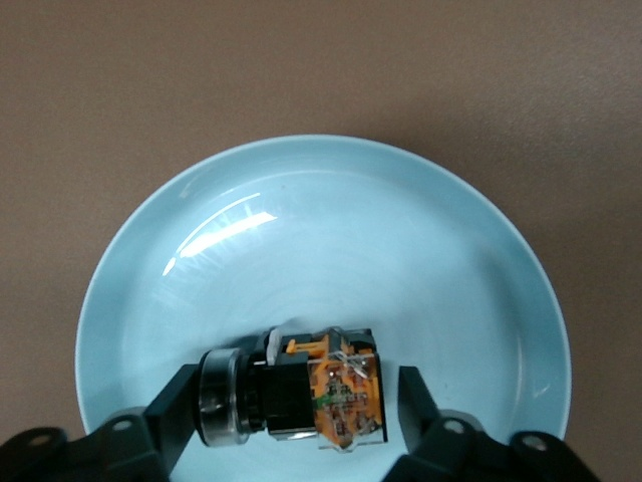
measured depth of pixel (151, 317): 15.8 cm.
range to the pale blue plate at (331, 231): 15.0 cm.
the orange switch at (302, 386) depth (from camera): 13.4 cm.
